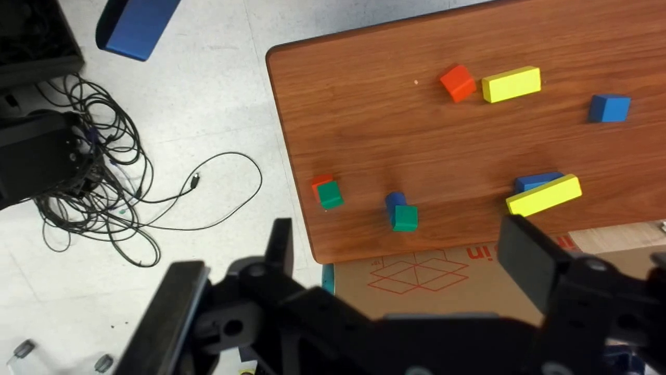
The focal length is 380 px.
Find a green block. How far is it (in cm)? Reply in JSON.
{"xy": [329, 190], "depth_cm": 54.7}
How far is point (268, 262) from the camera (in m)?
0.119
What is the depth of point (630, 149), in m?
0.540
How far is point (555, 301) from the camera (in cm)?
9.3
